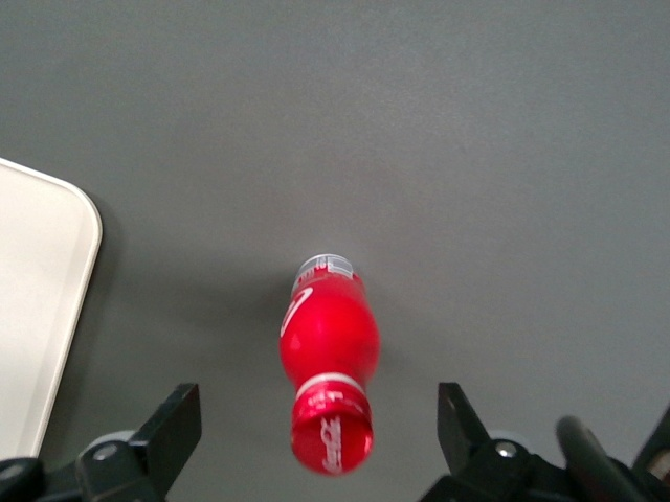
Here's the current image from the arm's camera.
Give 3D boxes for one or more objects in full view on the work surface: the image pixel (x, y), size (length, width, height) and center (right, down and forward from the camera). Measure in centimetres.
1. red plastic bottle: [330, 343]; [4.3, 4.2, 18.0]; [-0.3, 3.4, 21.7] cm

